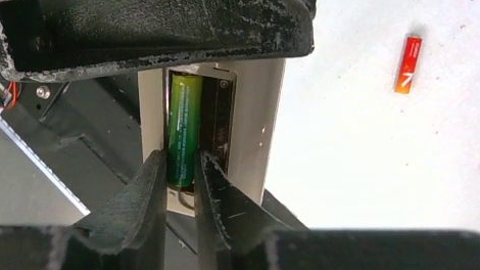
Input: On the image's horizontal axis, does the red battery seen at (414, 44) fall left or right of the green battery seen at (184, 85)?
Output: right
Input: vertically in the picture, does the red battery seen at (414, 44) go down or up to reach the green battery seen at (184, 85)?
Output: down
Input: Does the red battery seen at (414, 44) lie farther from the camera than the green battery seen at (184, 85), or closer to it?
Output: farther
